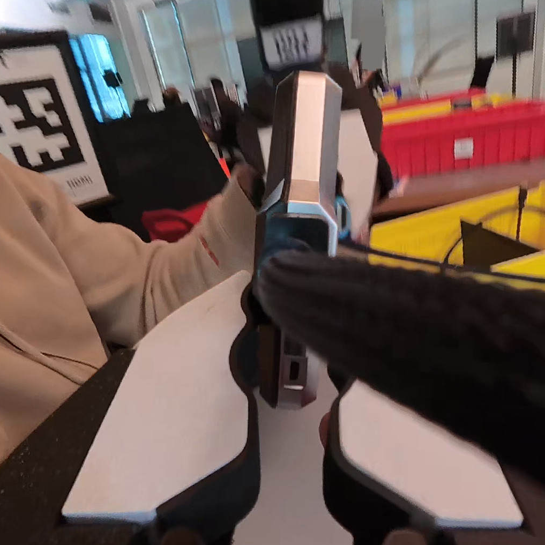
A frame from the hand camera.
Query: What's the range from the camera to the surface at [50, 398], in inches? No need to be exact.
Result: 15 in.
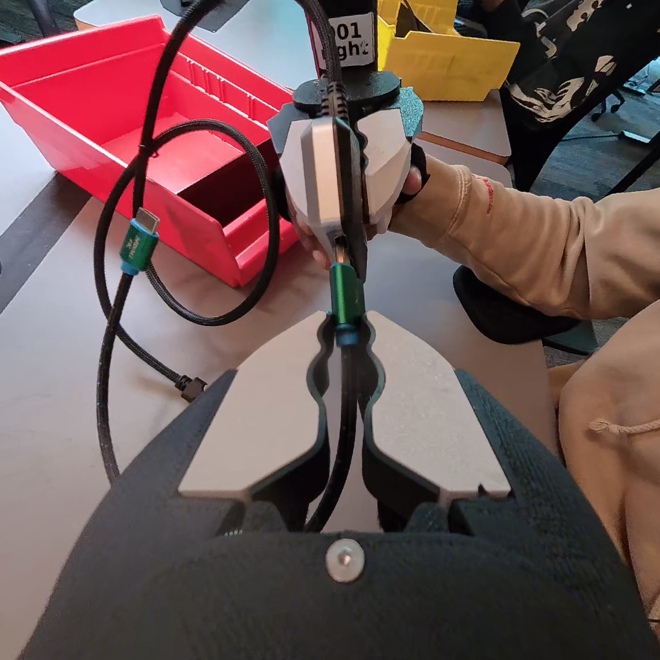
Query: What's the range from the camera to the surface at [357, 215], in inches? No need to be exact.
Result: 5 in.
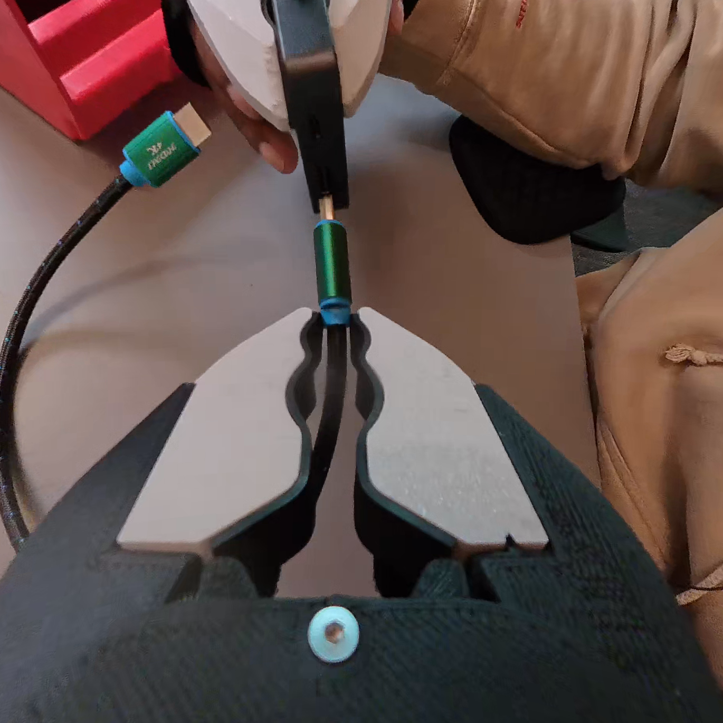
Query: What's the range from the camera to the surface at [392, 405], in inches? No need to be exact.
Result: 4 in.
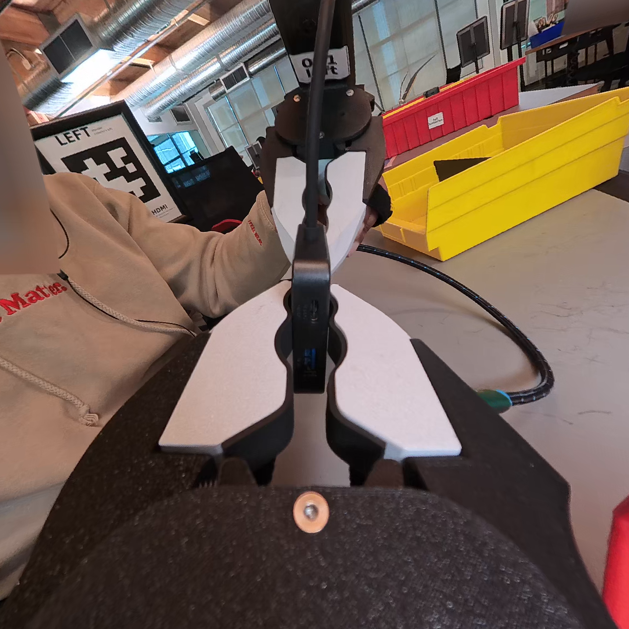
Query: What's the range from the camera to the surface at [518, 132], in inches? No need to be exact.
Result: 19 in.
